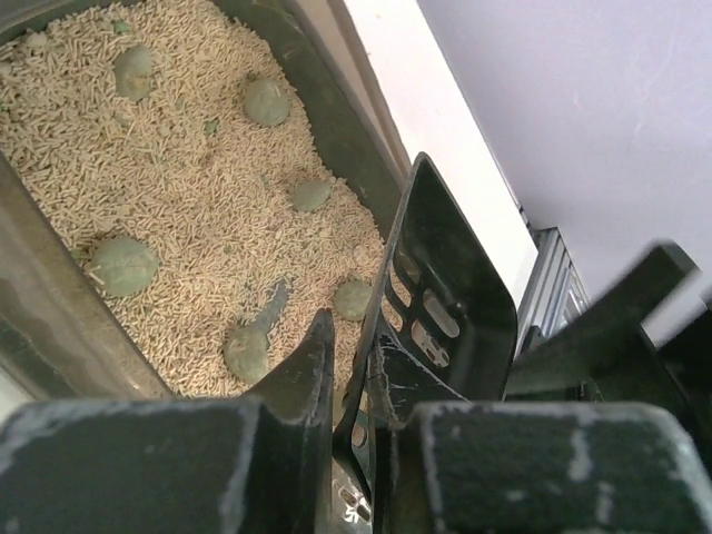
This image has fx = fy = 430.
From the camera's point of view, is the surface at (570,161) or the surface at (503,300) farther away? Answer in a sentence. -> The surface at (570,161) is deeper.
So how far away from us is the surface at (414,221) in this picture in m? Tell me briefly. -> 0.191 m or so.
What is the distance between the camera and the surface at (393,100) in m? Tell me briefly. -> 0.467 m, roughly.
